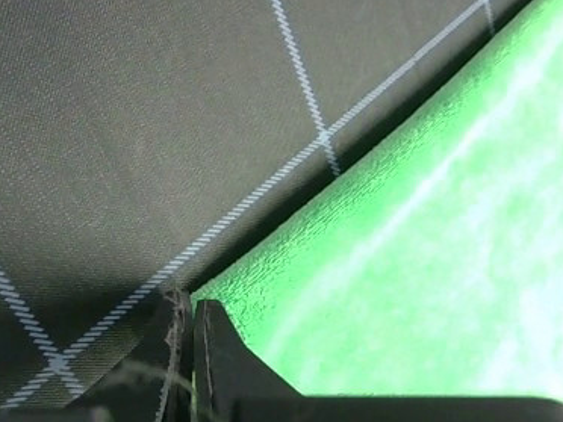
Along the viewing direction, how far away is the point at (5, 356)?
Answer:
122 mm
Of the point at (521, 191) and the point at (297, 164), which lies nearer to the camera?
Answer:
the point at (297, 164)
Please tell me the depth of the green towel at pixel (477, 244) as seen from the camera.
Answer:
247 mm
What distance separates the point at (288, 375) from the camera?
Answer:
174 mm
